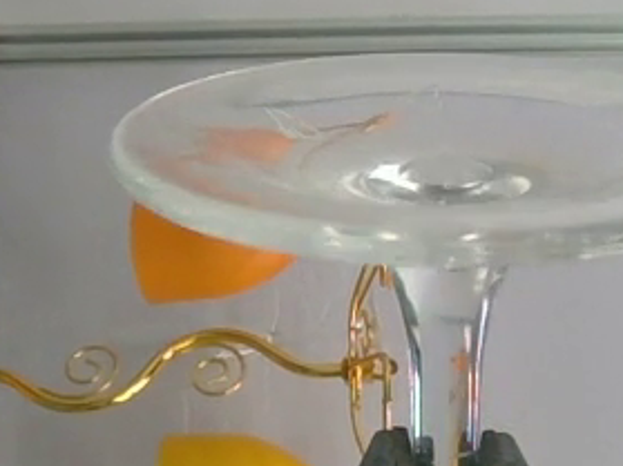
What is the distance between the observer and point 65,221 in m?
0.916

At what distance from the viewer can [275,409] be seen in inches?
33.66

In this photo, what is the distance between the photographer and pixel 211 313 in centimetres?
89.2

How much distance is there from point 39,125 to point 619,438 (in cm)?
60.1

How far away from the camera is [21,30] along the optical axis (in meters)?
0.966

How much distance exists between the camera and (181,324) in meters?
0.891

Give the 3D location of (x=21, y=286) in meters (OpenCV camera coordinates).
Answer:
(-0.246, 0.049, 0.885)

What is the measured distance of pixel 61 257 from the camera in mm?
904

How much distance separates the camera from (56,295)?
0.891 meters

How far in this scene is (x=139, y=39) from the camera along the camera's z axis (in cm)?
96.4

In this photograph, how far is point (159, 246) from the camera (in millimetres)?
658

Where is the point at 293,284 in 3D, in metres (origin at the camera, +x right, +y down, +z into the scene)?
(-0.013, 0.048, 0.896)

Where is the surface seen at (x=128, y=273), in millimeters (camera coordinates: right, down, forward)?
(-160, 39, 908)

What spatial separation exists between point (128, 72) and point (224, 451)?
0.422m

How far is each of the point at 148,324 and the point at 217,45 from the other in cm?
27.3
